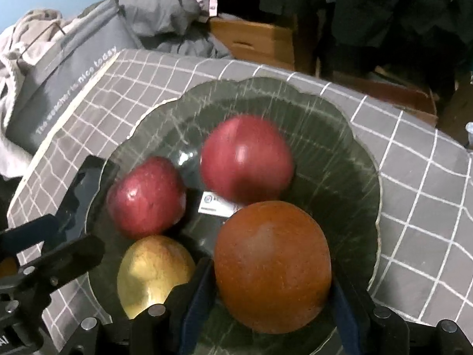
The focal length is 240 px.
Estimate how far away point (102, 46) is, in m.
0.304
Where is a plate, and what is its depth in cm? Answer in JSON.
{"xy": [336, 185], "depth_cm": 19.0}
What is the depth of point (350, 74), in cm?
56.6
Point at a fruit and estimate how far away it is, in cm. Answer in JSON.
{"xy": [271, 251], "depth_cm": 8.8}
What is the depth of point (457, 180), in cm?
16.1
